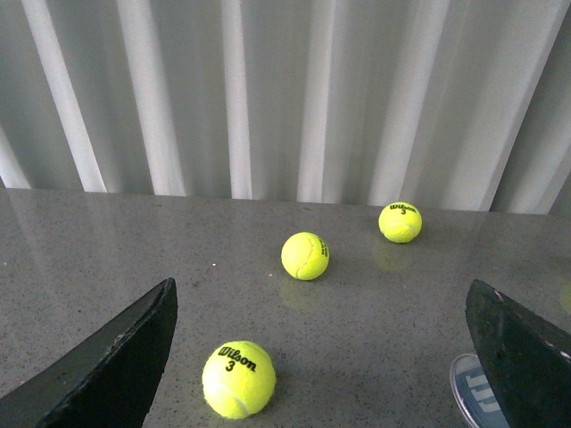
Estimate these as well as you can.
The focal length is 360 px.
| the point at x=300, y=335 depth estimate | 42.7 cm |
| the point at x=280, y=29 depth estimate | 55.6 cm |
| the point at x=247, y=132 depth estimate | 62.7 cm |
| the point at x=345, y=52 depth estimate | 55.6 cm |
